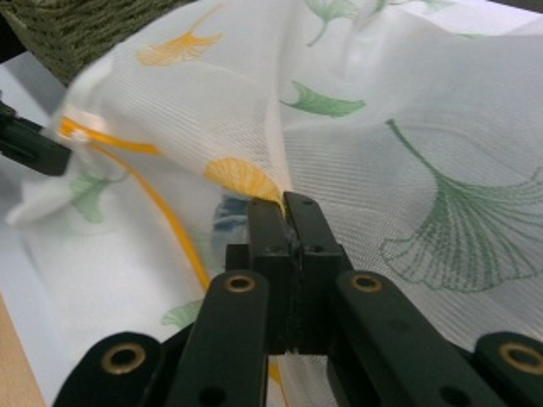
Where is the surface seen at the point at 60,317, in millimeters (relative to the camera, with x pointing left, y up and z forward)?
(133, -72, 223)

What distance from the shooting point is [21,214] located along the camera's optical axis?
26.8 centimetres

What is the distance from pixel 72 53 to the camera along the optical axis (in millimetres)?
263

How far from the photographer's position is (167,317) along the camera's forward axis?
21.5 cm

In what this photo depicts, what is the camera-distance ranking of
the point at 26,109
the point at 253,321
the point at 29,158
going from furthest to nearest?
1. the point at 26,109
2. the point at 29,158
3. the point at 253,321

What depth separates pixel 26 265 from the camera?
248mm

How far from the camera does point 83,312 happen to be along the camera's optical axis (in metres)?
0.223

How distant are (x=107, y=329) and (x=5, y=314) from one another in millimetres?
98

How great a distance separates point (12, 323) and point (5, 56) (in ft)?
1.436

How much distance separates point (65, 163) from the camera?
0.248 meters

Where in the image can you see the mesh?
(414, 109)

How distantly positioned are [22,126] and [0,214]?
9.4 centimetres

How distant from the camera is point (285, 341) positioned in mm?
80

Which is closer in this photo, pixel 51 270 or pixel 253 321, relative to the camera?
pixel 253 321

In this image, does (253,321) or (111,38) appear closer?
(253,321)

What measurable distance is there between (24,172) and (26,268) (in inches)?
4.22

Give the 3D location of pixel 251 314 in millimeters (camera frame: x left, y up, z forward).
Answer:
(3, -19, 63)

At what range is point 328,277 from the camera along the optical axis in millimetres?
80
